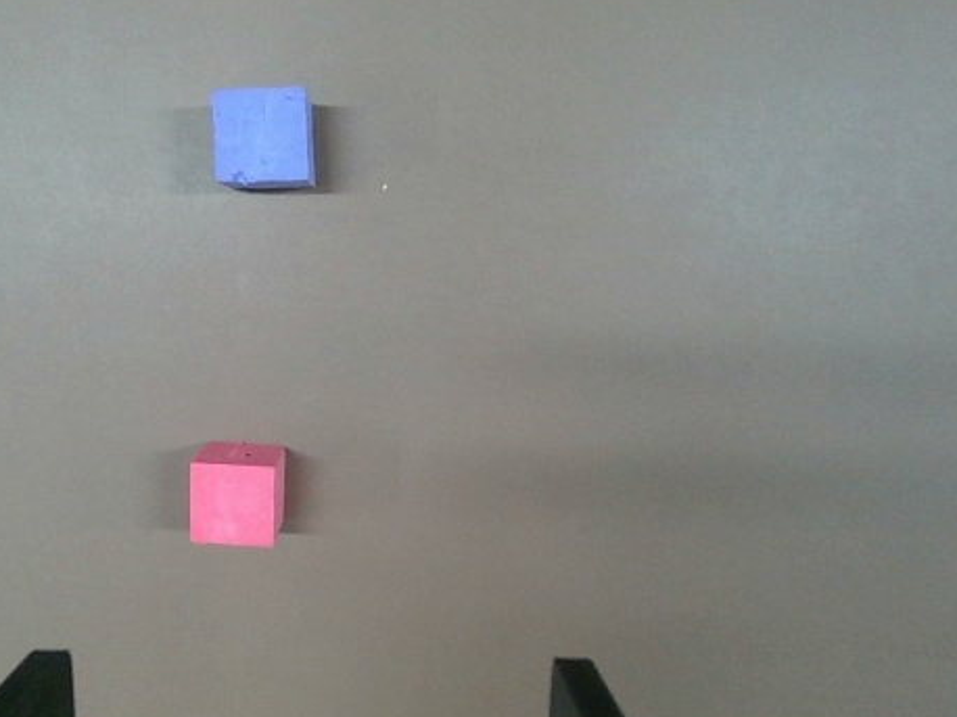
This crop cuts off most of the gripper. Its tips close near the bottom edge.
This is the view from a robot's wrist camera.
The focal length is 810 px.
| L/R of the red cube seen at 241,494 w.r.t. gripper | left |
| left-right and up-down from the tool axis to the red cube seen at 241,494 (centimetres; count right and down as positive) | -7.6, 4.1 |
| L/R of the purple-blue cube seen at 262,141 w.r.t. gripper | left |
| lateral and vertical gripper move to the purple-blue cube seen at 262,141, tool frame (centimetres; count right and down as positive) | -5.6, -19.6 |
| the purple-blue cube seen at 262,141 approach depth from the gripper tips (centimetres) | 37.9 |
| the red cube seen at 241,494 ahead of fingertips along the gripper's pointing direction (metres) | 0.404 |
